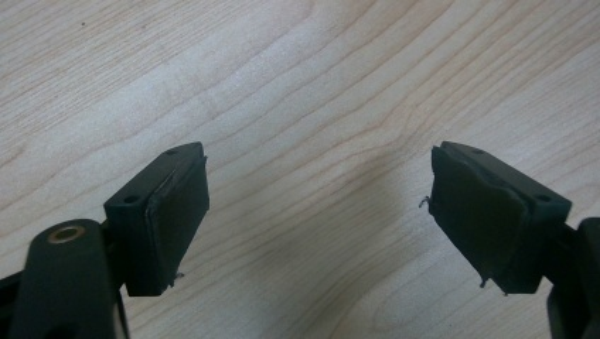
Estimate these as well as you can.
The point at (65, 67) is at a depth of 12.4cm.
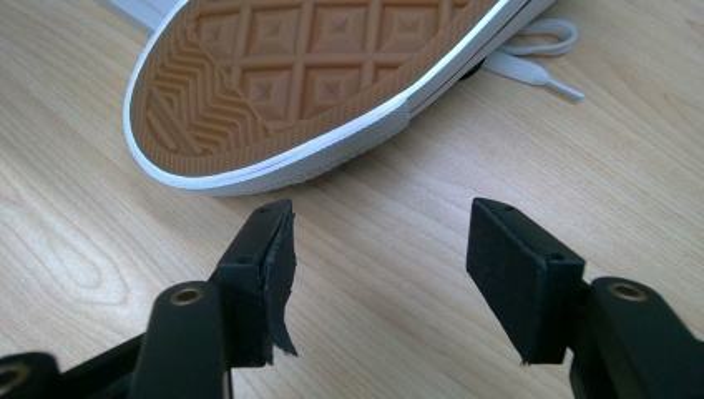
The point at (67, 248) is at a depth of 15.2cm.
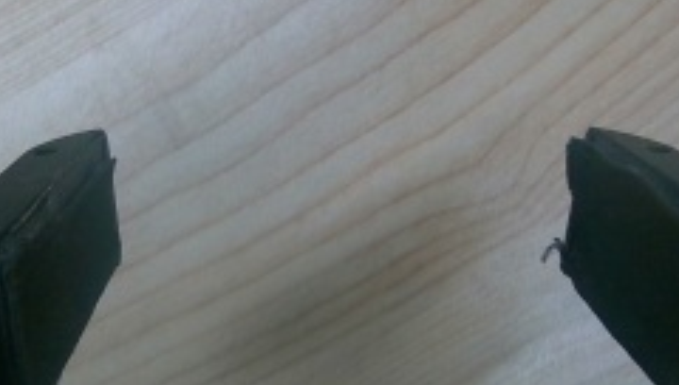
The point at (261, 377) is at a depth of 13.1cm.
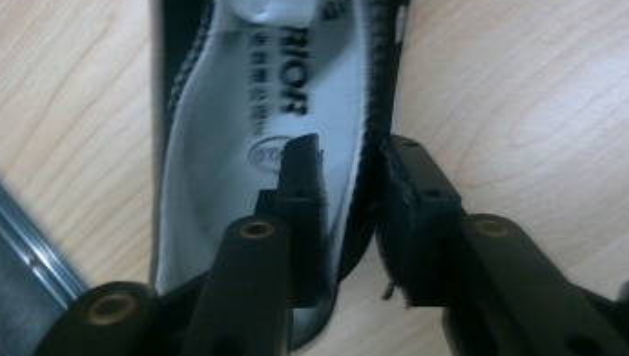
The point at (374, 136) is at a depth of 10.9cm.
